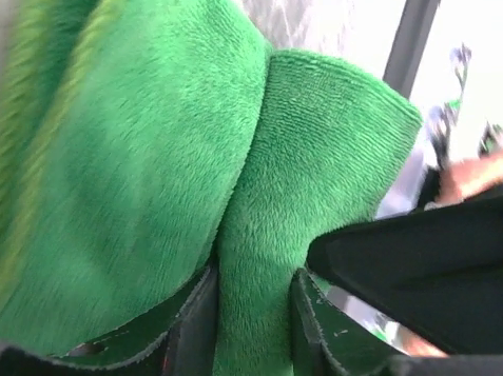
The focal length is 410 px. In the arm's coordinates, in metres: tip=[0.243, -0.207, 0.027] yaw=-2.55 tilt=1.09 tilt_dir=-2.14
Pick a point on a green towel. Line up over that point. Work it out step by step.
Green towel: pixel (151, 114)
Where the gripper would land: (202, 257)
Gap right in the image: about -0.031 m
Gap up in the image: about 0.064 m
Image right, in the arm's axes = (cos(yaw), sin(yaw)) = (cos(-2.55), sin(-2.55)) = (-0.830, -0.558)
Image up, in the arm's axes = (-sin(yaw), cos(yaw)) = (0.558, -0.830)
Move = gap right * image right + gap up * image up = -0.031 * (-0.830, -0.558) + 0.064 * (0.558, -0.830) = (0.061, -0.036) m
New position = tip + move = (0.243, -0.207) + (0.061, -0.036) = (0.304, -0.243) m
Length of the move = sqrt(0.061^2 + (-0.036)^2) = 0.071 m
Lined up before moving (within 0.02 m)? 0.071 >= 0.02, so no
